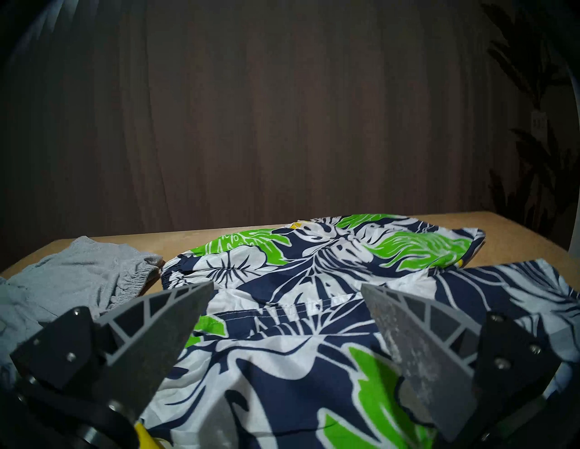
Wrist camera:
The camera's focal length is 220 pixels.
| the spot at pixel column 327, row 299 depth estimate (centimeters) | 21.0 |
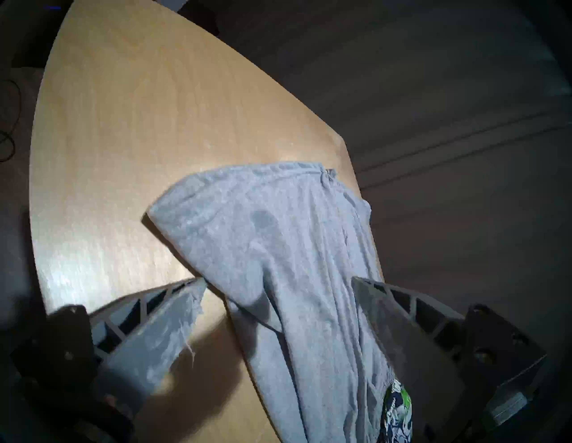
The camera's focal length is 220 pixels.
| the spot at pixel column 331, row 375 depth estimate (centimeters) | 19.5 |
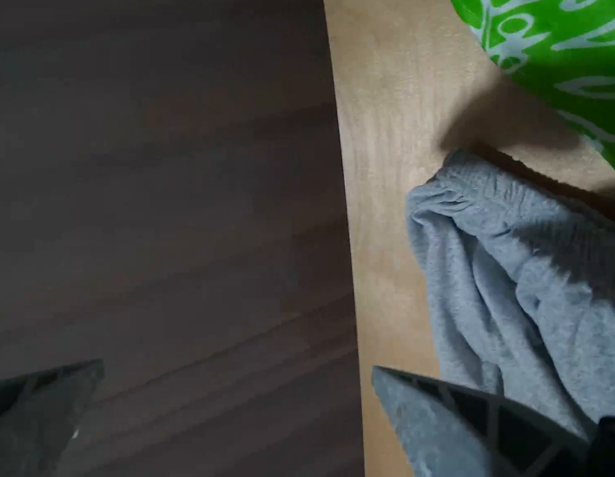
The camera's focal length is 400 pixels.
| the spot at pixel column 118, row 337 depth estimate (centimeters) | 73.0 |
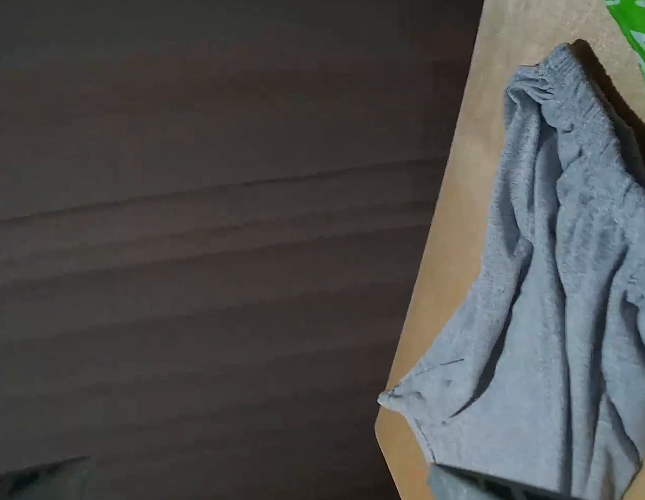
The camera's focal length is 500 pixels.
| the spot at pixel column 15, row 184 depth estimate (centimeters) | 84.7 |
